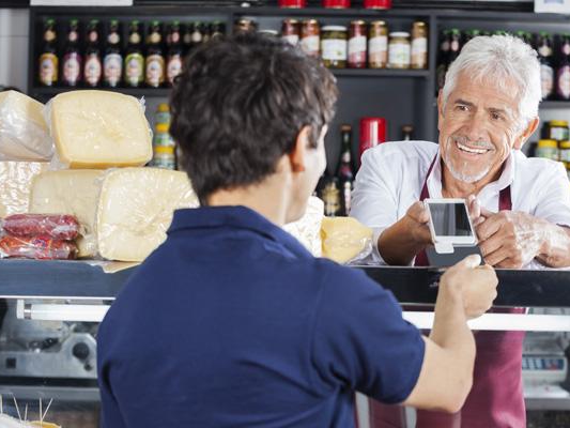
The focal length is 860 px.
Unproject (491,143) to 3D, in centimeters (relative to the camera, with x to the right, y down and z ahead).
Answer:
(47, -16, 194)

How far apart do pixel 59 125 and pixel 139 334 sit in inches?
27.8

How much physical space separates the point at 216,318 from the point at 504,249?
2.55 feet

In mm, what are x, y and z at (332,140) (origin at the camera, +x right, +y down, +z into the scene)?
(218, -340, 4006)

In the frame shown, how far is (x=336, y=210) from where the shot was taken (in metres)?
3.83

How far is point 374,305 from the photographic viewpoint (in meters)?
0.88

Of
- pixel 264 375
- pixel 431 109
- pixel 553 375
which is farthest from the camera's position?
pixel 431 109

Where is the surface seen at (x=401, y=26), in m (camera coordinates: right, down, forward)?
(0.53, -0.86, 3.94)

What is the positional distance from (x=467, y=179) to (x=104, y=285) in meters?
1.00

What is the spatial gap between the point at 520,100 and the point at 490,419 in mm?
815

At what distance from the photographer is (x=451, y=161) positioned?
1982mm

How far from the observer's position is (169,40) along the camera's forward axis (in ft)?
12.8

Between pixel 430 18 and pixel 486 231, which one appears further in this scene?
pixel 430 18

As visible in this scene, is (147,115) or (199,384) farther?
(147,115)

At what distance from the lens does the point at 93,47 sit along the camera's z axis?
154 inches

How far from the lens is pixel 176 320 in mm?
891

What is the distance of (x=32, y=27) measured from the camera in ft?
12.6

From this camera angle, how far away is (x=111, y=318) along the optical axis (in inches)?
37.9

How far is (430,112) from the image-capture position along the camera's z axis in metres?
3.73

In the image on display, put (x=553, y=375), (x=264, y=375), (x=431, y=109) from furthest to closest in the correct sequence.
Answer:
(x=431, y=109) → (x=553, y=375) → (x=264, y=375)

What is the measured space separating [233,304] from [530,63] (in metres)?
1.27

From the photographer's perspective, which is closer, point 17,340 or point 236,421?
point 236,421

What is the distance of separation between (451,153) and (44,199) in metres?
0.93
